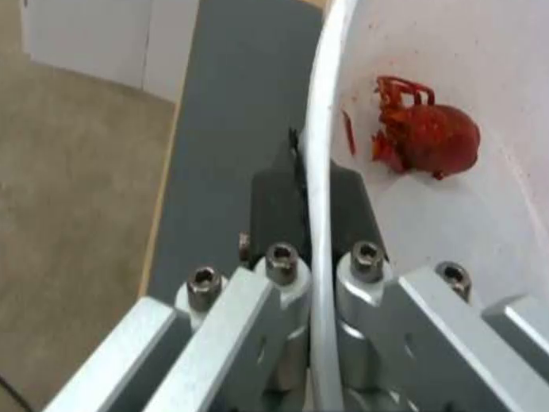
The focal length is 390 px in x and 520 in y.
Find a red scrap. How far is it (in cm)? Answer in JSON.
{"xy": [428, 133], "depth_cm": 19.1}
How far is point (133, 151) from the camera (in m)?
1.343
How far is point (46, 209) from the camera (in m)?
1.113
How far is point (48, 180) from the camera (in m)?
1.168
